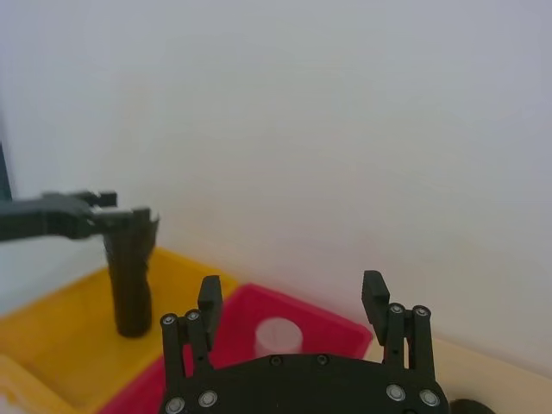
the bag seen at (132, 276) camera range = 39 centimeters
the spot at pixel (452, 191) depth from viewpoint = 34 centimeters
the spot at pixel (191, 102) to the bag seen at (132, 276) dist = 24 centimeters
the spot at pixel (291, 314) depth (from camera) = 42 centimeters
closer: the spot at pixel (191, 102) or the spot at pixel (346, 159) = The spot at pixel (346, 159)
distance camera to the spot at pixel (272, 296) = 43 centimeters
Euclidean distance the spot at pixel (346, 159) to the spot at pixel (272, 296) = 19 centimeters
